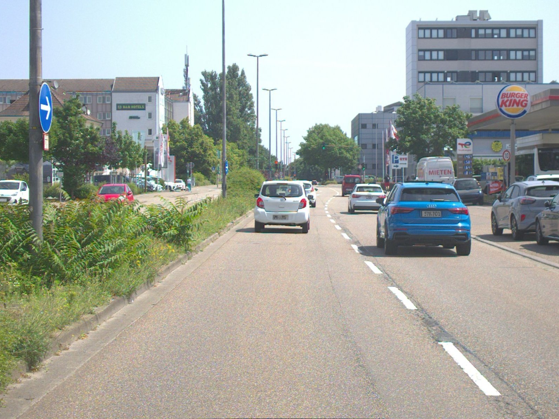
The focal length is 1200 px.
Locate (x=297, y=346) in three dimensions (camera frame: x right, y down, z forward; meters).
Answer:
(0.17, 1.31, 11.49)

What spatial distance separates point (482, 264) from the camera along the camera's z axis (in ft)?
76.8

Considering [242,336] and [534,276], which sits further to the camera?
[534,276]

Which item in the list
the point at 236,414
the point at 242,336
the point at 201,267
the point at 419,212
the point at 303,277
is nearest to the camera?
the point at 236,414

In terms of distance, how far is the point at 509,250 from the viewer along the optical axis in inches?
1129

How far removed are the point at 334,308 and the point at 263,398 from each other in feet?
20.4

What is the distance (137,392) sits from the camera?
29.2 ft

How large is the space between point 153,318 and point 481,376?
15.8 feet

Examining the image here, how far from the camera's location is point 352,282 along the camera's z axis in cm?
1876

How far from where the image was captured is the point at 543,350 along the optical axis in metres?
11.4

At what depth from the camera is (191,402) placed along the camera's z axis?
8610 mm

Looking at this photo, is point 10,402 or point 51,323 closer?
point 10,402

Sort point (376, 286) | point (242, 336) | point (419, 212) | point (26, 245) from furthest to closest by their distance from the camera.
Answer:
point (419, 212)
point (376, 286)
point (26, 245)
point (242, 336)

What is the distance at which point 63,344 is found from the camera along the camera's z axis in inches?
377

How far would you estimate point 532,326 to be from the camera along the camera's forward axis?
1336 cm

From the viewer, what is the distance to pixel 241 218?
3925 centimetres

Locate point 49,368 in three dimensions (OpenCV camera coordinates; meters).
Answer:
(-1.87, 1.29, 9.76)

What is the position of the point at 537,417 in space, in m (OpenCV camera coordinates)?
(1.76, 1.41, 8.20)

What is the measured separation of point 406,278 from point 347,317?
19.5 ft

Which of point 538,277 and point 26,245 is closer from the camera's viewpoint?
point 26,245

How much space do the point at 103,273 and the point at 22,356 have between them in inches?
195

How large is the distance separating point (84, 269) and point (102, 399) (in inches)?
216

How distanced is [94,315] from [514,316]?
16.9 ft
